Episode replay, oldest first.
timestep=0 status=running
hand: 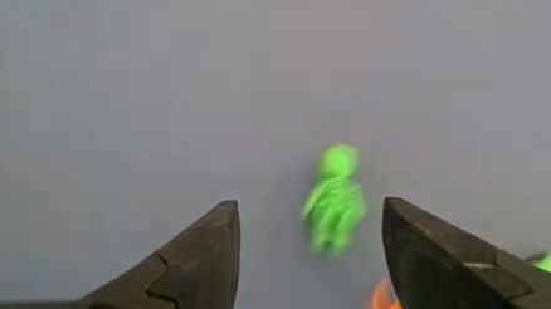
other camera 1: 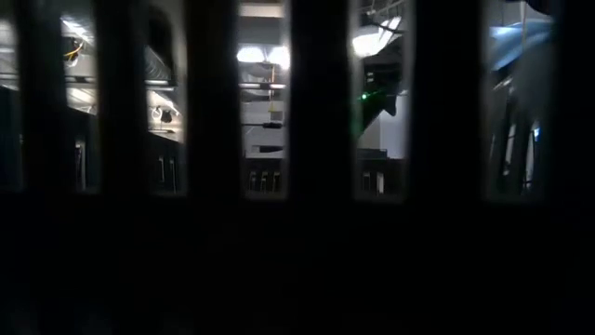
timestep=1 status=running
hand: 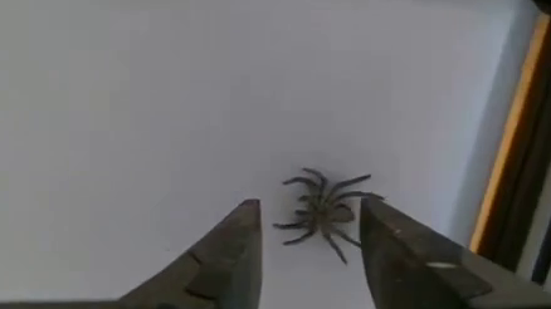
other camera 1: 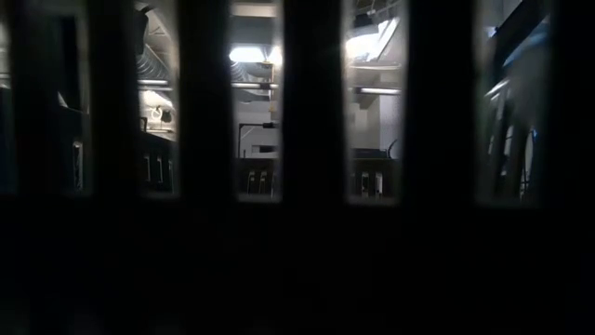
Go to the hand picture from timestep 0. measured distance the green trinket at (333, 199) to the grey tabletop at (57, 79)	11.0 centimeters.
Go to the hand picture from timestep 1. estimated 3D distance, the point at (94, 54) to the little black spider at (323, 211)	9.1 centimeters.
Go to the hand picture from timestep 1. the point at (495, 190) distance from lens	15.3 centimeters.
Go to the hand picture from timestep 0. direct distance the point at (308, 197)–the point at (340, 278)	2.9 centimeters.
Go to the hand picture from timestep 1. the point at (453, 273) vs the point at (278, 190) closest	The point at (453, 273).
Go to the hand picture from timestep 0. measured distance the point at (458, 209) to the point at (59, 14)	17.0 centimeters.
